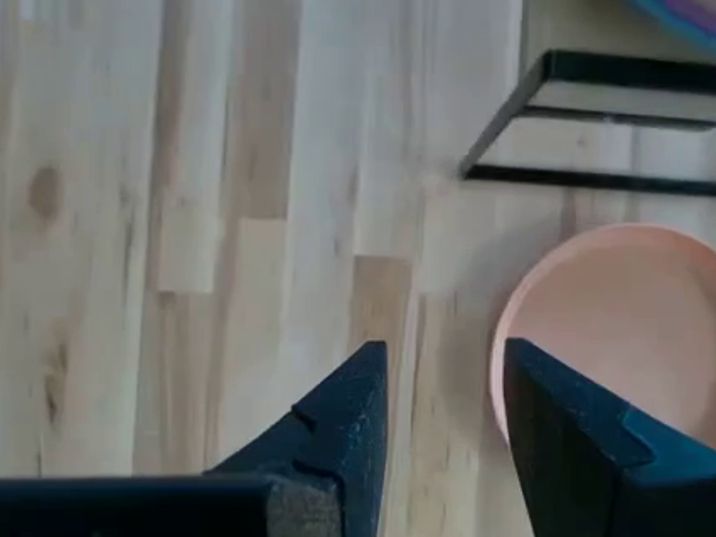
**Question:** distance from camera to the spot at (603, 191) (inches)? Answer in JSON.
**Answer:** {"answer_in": 13.9}

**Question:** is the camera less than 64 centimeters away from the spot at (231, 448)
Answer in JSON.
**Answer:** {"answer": true}

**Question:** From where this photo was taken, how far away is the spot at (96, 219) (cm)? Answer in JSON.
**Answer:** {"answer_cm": 35.7}

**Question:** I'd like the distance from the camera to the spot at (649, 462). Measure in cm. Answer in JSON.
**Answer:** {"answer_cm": 5.9}

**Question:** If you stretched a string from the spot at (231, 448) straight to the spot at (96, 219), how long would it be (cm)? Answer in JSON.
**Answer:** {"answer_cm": 17.0}

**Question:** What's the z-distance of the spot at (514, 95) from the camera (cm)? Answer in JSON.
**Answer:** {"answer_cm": 21.4}

